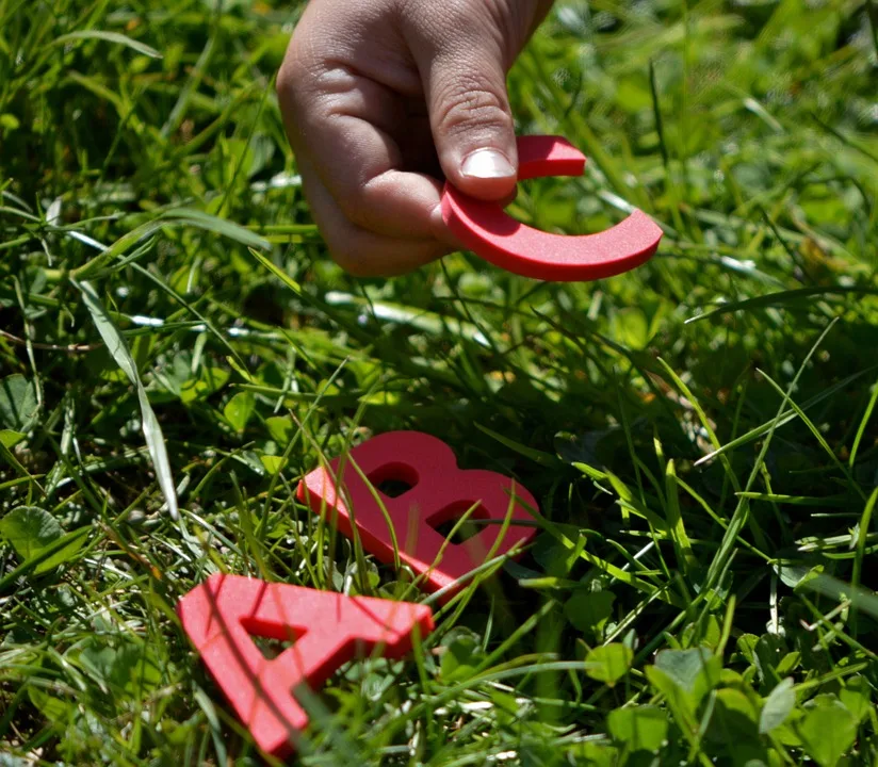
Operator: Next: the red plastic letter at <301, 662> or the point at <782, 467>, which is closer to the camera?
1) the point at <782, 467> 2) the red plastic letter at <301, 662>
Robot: 2
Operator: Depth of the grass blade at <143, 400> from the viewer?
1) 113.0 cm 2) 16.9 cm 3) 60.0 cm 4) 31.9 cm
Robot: 4
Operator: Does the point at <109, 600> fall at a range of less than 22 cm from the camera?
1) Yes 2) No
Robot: 2
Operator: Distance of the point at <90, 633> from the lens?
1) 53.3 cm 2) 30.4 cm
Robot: 2
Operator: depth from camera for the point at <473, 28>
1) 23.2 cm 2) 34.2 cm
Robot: 2
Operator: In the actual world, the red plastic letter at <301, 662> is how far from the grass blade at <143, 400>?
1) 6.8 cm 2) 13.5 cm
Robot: 1
